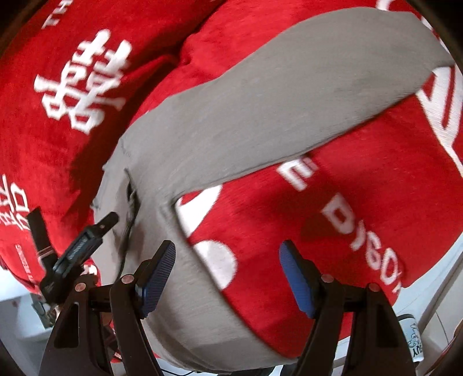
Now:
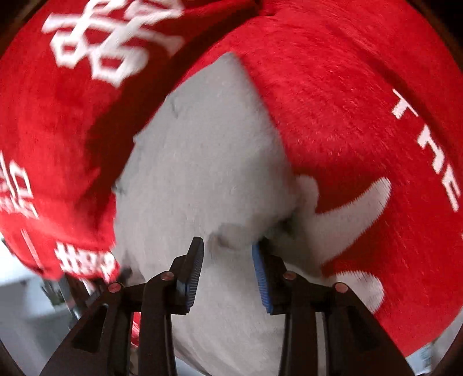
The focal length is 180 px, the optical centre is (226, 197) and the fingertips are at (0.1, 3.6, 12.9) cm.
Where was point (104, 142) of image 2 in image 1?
[82, 171]
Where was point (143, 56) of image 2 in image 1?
[101, 113]
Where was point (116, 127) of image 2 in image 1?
[89, 161]
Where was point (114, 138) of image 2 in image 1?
[89, 168]
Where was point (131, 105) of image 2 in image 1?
[98, 145]
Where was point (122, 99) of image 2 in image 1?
[91, 142]
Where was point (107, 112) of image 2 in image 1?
[82, 151]
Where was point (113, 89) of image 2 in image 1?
[85, 136]
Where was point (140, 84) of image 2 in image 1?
[101, 132]
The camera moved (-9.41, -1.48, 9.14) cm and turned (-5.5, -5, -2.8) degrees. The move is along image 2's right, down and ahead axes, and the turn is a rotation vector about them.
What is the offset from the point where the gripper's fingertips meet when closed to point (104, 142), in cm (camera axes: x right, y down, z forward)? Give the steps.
Same point in image 1: (82, 171)
Lens distortion: too large to triangulate
Depth by eye ≈ 22.3 cm
Right of the camera ≈ -19.0 cm
Down from the camera ≈ -8.5 cm
From the fingertips = (right, down, depth) − fingertips = (-19.0, -8.5, 22.3) − (0.1, 3.6, 12.9) = (-19.1, -12.1, 9.4) cm
Between the fingers? no
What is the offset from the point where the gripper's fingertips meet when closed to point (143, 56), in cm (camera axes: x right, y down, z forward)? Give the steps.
Same point in image 1: (101, 113)
Lens distortion: too large to triangulate
Depth by eye ≈ 14.0 cm
Right of the camera ≈ -9.4 cm
Down from the camera ≈ -16.0 cm
From the fingertips = (right, down, depth) − fingertips = (-9.4, -16.0, 14.0) − (0.1, 3.6, 12.9) = (-9.5, -19.6, 1.1) cm
Between the fingers? no
